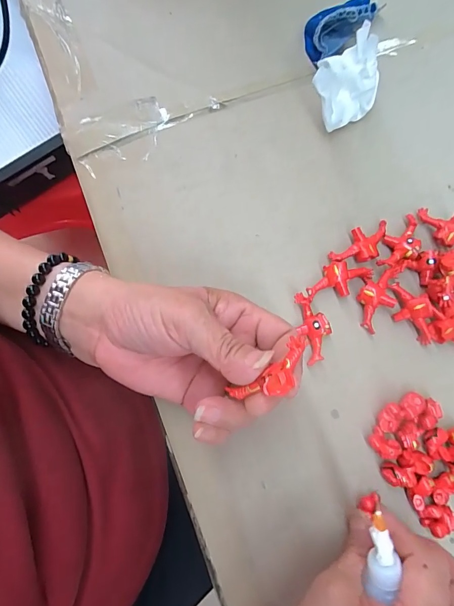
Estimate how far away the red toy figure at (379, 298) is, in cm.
26.3
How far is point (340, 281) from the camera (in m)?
0.257
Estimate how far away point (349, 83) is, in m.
0.252
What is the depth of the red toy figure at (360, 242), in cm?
26.9
